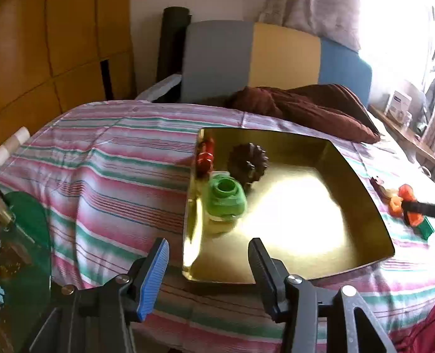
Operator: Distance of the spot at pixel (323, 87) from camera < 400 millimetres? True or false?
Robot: false
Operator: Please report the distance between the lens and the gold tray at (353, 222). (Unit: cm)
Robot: 26.2 centimetres.
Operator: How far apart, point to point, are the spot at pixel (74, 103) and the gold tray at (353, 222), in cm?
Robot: Best guess: 120.6 centimetres.
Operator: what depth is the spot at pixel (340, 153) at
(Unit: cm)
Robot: Looks like 31.9 centimetres.
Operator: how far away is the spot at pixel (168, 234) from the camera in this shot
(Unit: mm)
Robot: The camera is 238 millimetres from the spot at pixel (168, 234).
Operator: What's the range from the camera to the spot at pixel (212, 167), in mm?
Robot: About 321 millimetres from the camera.
